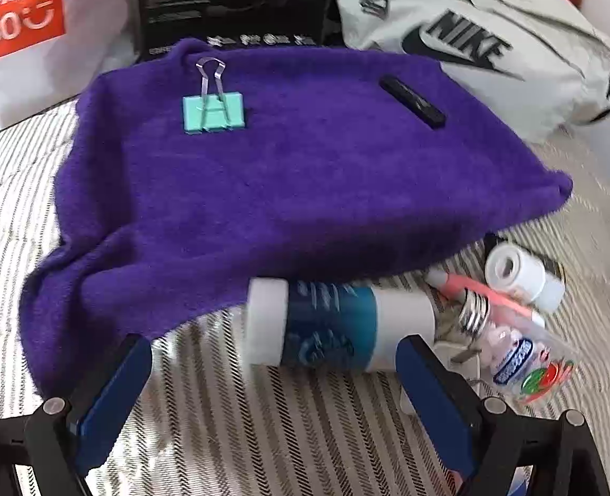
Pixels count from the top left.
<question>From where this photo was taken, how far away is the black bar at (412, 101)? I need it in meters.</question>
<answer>0.27 meters</answer>
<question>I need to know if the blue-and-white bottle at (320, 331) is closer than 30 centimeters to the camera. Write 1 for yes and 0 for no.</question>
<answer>1</answer>
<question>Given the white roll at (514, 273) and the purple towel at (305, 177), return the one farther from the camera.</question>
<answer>the purple towel</answer>
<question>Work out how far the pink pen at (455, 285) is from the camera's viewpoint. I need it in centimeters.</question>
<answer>16 centimeters</answer>
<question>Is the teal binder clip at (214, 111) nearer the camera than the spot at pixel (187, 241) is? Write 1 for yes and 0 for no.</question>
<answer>0</answer>
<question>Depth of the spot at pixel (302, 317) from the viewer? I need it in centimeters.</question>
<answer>12 centimeters</answer>
